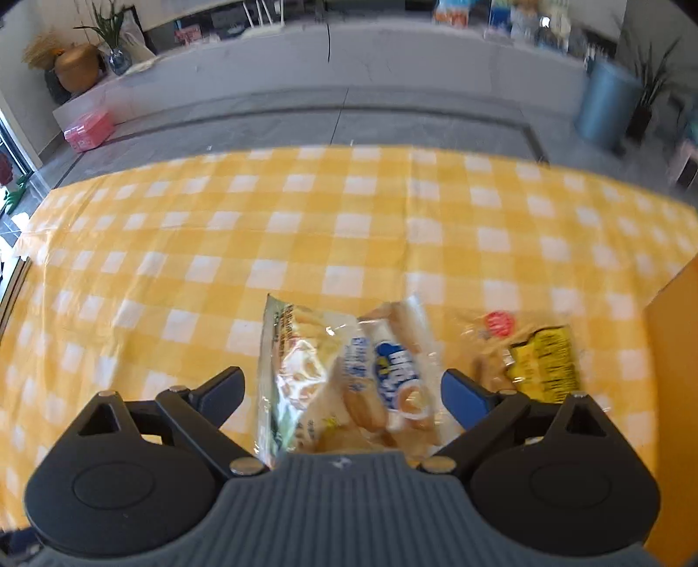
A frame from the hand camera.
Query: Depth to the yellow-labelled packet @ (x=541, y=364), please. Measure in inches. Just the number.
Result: 7.1
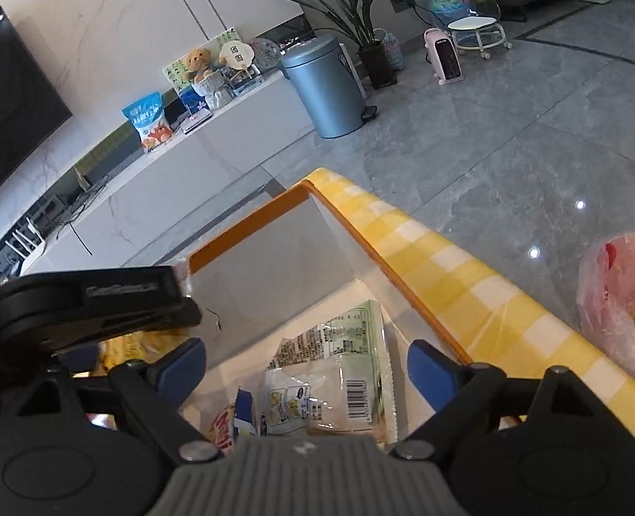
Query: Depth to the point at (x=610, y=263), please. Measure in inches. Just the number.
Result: 15.3
